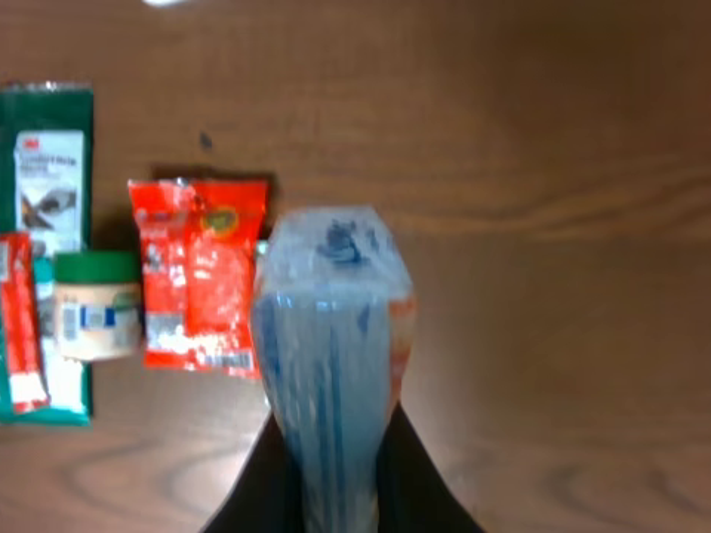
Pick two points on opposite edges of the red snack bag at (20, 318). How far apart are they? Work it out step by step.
Real size ≈ 15.7 cm
Opposite edges: (10, 233), (31, 411)
Size in the image = sqrt((31 - 10)^2 + (411 - 233)^2) = 179 px
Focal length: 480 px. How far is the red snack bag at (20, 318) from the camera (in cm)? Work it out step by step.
Depth = focal length * real size / size in the image = 480 * 15.7 / 179 = 42.1 cm
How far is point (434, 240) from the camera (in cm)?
38.7
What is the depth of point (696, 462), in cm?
36.7
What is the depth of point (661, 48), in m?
0.360
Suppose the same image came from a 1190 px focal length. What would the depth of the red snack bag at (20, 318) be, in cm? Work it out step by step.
Depth = focal length * real size / size in the image = 1190 * 15.7 / 179 = 104.4 cm
